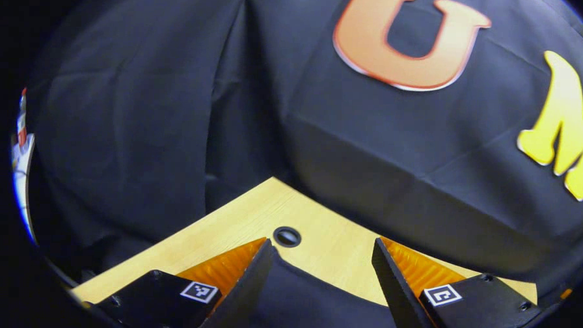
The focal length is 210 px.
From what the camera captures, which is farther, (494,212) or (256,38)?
(256,38)

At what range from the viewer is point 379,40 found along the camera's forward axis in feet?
0.77

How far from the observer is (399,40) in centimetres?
21.8

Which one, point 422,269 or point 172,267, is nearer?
point 422,269

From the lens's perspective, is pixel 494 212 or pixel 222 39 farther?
pixel 222 39

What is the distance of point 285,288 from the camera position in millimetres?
188

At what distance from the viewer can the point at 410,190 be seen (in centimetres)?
29.6

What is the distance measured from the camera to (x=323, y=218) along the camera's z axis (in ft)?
1.03

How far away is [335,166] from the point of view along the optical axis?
352 mm

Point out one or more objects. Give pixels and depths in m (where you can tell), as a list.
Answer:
- table (331,248): 0.259 m
- jeans (318,319)
- black cloth wall (175,85): 0.411 m

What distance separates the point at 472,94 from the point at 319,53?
0.25 meters

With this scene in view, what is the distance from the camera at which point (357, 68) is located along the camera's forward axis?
264mm

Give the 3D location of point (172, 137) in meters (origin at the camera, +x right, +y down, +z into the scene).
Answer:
(-0.310, -0.073, 0.467)

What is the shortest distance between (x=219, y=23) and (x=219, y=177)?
18.25 inches

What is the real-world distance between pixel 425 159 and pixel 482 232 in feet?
0.72

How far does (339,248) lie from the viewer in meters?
0.26

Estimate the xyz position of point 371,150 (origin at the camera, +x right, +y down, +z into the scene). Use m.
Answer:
(0.123, -0.024, 0.305)

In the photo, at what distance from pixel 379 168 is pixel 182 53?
0.50m
